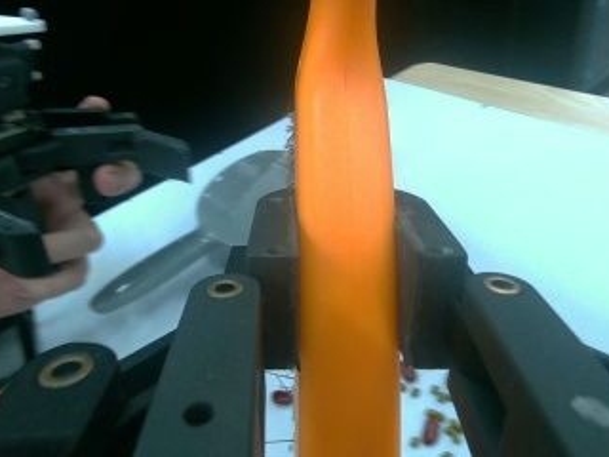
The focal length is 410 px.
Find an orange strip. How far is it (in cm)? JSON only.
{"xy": [349, 408], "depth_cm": 8.5}
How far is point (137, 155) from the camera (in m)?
0.24
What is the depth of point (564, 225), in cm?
30.2
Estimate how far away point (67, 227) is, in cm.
24.8
